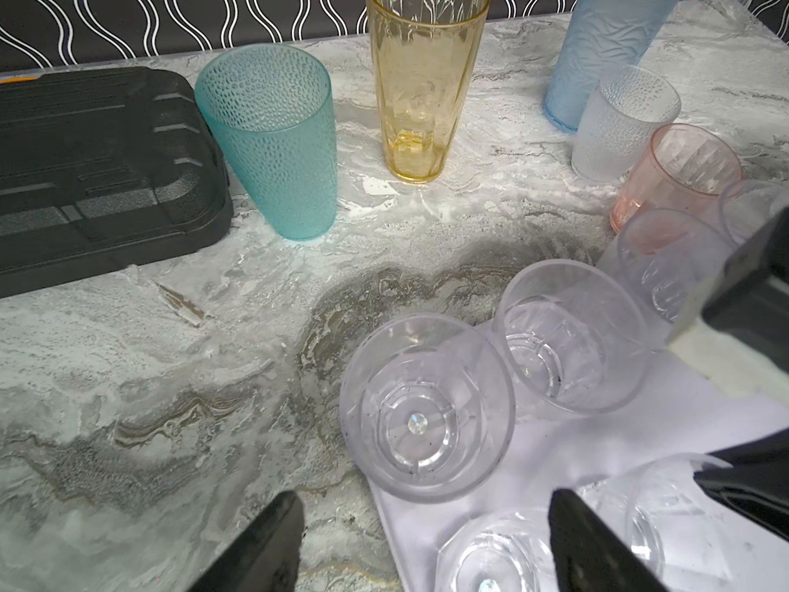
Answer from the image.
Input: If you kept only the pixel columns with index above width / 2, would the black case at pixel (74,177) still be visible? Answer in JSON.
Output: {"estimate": "no"}
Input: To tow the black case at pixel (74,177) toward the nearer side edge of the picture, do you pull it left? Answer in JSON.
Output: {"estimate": "yes"}
